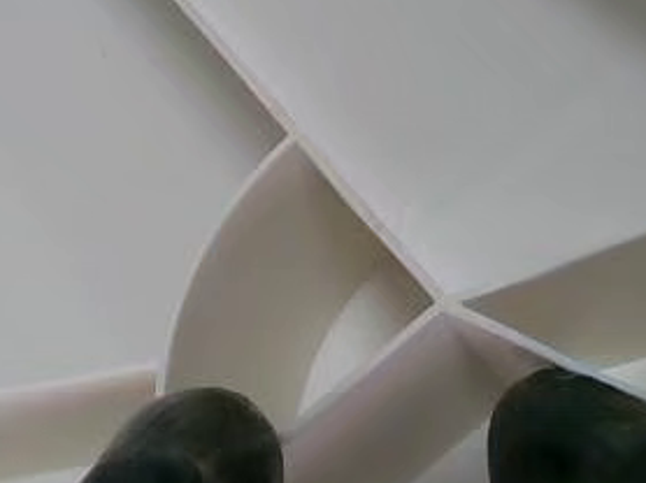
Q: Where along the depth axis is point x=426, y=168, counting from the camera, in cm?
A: Its depth is about 12.8 centimetres.
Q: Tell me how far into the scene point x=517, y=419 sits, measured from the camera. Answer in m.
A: Looks like 0.088 metres.
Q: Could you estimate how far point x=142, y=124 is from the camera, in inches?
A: Its depth is about 6.2 inches.
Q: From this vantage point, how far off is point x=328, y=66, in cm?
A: 14.1 centimetres.
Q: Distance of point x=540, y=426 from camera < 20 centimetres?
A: Yes
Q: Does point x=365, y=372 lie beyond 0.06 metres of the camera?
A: Yes
